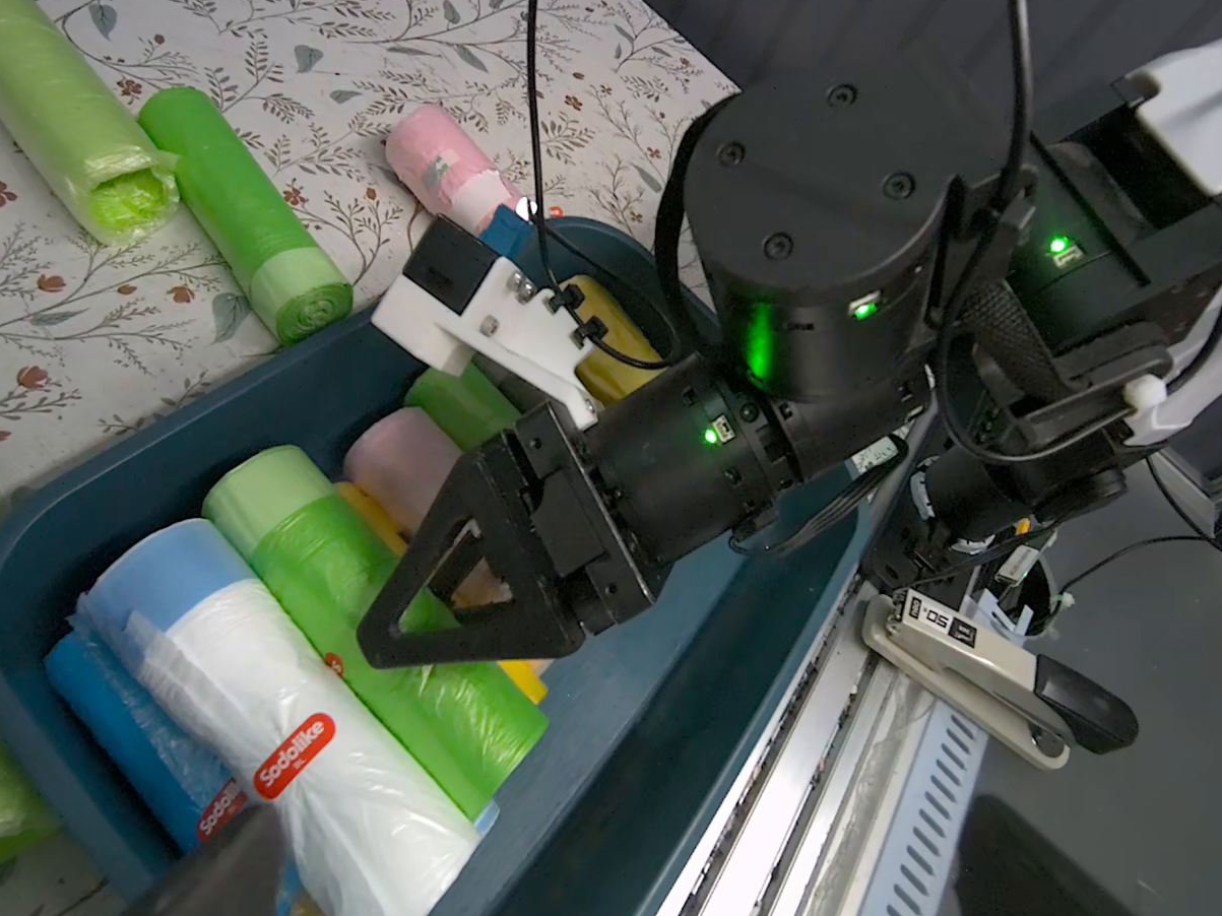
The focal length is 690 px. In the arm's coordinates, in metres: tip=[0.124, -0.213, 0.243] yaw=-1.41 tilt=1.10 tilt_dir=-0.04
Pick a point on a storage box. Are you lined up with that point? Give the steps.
Storage box: at (591, 789)
Spot straight below the gripper: (441, 888)
Error right in the picture ≈ 0.078 m
Error up in the picture ≈ 0.042 m
Picture right, in the arm's axes = (cos(yaw), sin(yaw)) = (cos(-1.41), sin(-1.41)) = (0.160, -0.987)
Picture up, in the arm's axes = (-sin(yaw), cos(yaw)) = (0.987, 0.160)
Move = error right × picture right + error up × picture up = 0.078 × (0.160, -0.987) + 0.042 × (0.987, 0.160) = (0.054, -0.070) m
Goal = tip + move = (0.124, -0.213) + (0.054, -0.070) = (0.178, -0.283) m
Length of the move = √(0.054² + (-0.070)²) = 0.088 m
Lined up (within 0.02 m)? 0.088 ≥ 0.02, so no
